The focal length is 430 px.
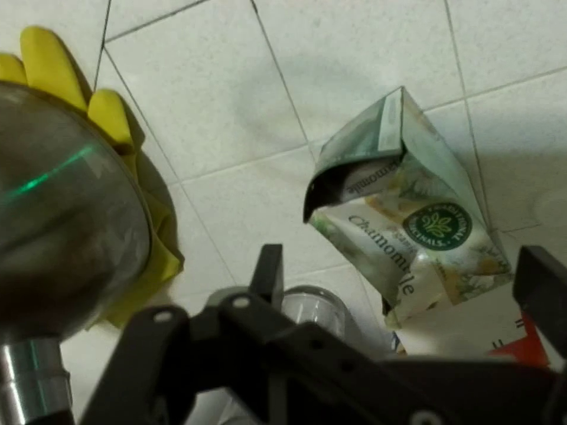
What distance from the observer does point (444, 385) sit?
0.281 ft

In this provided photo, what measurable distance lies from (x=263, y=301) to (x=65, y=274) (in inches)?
8.12

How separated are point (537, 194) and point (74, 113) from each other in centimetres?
32.3

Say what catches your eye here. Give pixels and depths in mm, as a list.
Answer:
- box [407,231]: 203 mm

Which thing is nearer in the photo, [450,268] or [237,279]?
[450,268]

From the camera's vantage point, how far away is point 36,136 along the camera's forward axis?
0.279 meters

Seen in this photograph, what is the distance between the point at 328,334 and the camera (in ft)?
0.311

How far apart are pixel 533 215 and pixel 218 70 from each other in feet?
0.794

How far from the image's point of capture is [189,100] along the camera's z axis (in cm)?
30.9

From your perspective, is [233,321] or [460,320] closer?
[233,321]

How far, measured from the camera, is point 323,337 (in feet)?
0.305

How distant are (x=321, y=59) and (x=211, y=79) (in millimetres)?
76

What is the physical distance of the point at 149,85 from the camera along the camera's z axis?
309 millimetres

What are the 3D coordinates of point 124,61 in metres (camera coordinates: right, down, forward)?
(-0.107, -0.102, 0.304)

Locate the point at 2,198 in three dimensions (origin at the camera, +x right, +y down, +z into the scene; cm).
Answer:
(-15.7, -0.8, 25.7)

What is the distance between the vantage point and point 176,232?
37.2 centimetres

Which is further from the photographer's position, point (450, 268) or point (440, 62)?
point (440, 62)

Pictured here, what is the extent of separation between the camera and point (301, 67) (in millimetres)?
280
